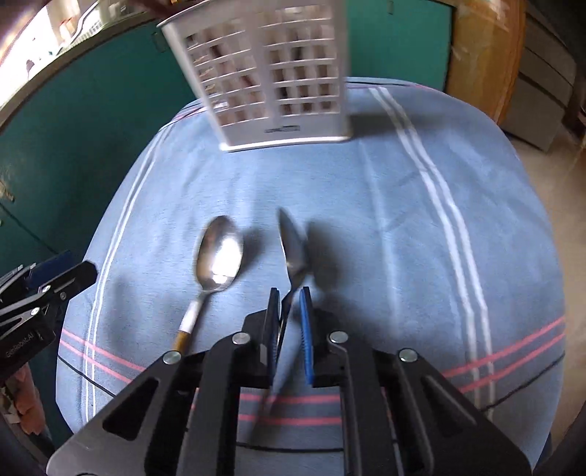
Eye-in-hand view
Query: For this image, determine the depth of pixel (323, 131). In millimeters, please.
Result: It's roughly 195 millimeters from the lens.
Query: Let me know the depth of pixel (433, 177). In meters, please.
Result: I'd estimate 0.162 meters.
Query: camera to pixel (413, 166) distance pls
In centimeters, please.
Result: It's 17.2 centimeters away.
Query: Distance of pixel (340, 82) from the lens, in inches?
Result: Estimated at 5.8 inches.
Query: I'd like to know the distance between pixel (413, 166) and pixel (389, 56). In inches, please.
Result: Straight line: 54.1 inches.
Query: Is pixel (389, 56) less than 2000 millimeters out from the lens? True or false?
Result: true
